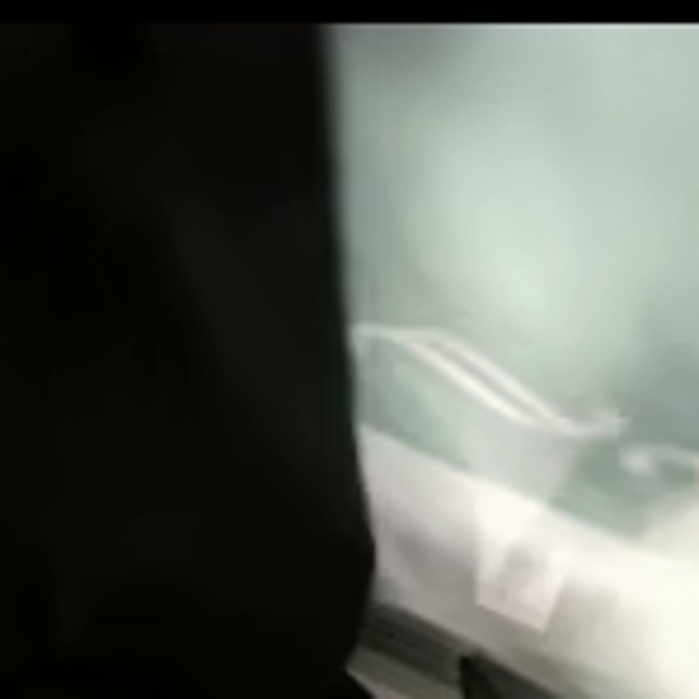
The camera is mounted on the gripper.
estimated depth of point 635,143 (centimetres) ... 10.3
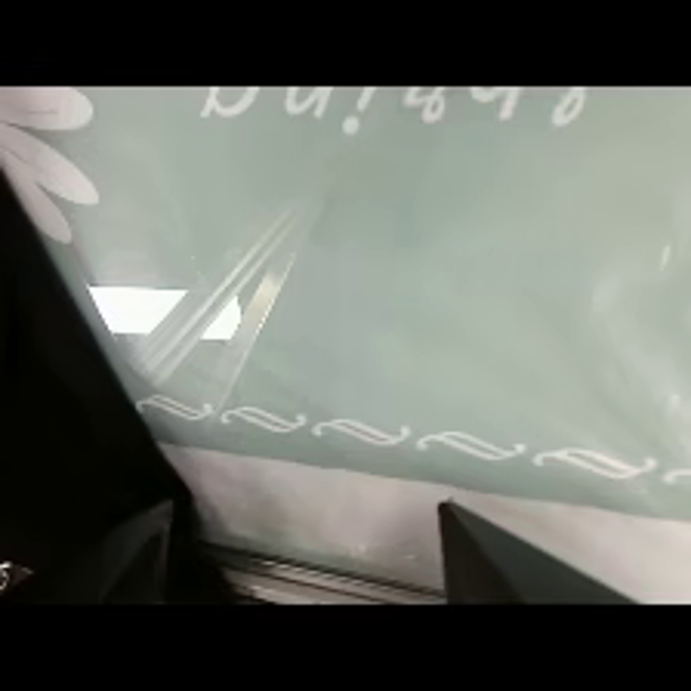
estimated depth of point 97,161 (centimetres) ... 21.4
